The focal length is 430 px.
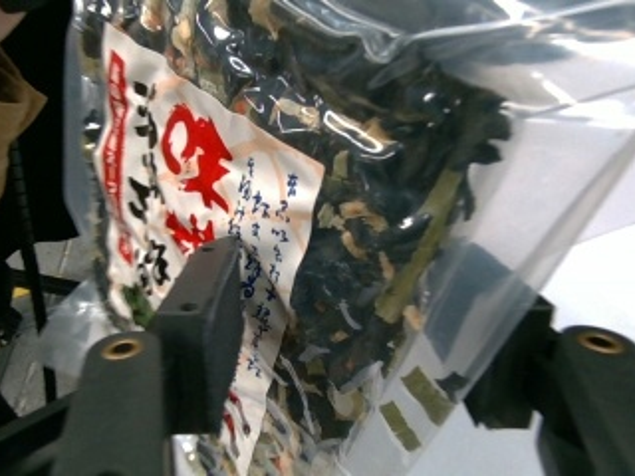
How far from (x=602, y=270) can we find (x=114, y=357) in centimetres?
24.9

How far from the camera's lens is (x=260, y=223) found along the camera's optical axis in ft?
0.425

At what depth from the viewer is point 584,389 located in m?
0.059

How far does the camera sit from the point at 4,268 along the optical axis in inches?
14.19

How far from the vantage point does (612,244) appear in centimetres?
24.3

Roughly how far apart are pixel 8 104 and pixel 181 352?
237 millimetres

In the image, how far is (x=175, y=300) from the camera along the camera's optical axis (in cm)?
7.6

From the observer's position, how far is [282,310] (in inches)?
5.17

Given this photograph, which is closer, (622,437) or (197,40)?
(622,437)

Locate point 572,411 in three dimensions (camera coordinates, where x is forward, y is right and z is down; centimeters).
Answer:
(6.2, 3.6, 2.4)

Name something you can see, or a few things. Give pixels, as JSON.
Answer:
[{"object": "bag", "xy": [356, 199]}]

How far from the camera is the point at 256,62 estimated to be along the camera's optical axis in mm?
98

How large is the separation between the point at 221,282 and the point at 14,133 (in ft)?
0.788

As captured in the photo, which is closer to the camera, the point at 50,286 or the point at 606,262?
the point at 606,262

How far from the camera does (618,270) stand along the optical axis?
232 millimetres

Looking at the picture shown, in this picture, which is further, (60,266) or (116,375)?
(60,266)

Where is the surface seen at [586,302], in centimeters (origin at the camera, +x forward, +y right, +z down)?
(22.4, 13.6, 3.3)

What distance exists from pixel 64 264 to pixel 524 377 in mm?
1648
